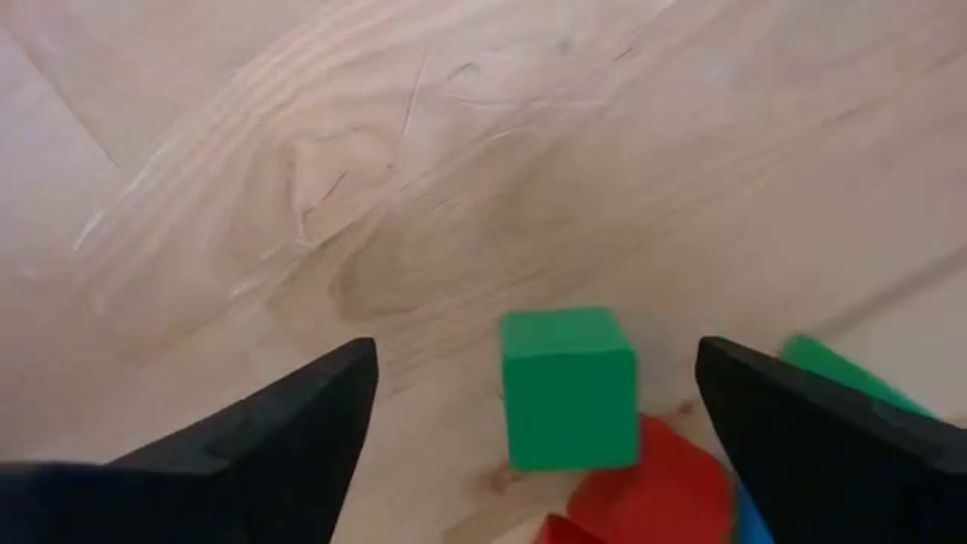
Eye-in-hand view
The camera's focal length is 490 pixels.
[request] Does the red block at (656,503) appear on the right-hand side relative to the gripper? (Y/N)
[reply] Y
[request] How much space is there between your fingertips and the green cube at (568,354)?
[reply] approx. 0.009 metres
